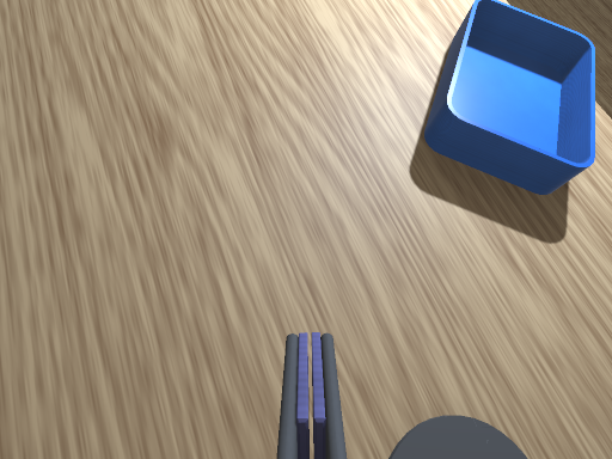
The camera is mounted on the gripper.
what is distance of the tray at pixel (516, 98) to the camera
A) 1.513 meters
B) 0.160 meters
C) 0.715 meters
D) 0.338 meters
D
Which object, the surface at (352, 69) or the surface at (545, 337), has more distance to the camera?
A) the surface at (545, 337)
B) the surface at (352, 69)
B
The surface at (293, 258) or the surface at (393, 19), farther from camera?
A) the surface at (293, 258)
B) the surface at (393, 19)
B
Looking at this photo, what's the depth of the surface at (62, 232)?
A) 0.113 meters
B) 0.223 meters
B
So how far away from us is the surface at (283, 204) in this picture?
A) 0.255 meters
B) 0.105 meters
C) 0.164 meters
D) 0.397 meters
A
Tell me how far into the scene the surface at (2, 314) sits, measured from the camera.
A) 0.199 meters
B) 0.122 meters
A
